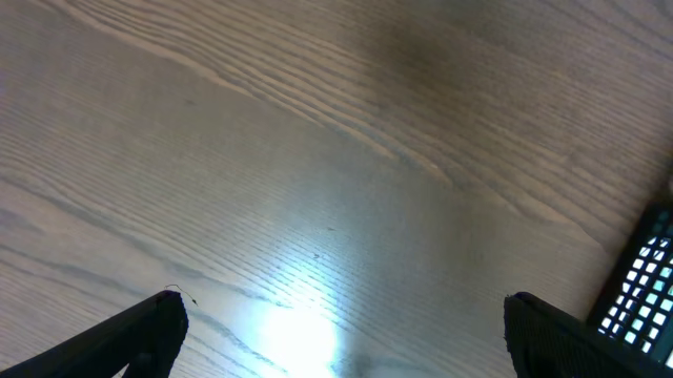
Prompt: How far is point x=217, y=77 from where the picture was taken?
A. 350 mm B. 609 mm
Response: A.

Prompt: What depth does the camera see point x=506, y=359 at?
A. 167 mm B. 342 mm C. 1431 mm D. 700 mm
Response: B.

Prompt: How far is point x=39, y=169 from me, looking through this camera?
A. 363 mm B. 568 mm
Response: A.

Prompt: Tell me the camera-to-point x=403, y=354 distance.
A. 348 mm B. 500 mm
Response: A.

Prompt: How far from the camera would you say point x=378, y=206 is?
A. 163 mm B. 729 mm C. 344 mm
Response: C.

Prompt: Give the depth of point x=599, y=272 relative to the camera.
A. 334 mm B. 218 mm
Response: A.

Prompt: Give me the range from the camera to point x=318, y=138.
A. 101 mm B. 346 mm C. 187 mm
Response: B.

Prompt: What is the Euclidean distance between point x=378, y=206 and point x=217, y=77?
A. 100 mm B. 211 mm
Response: B.

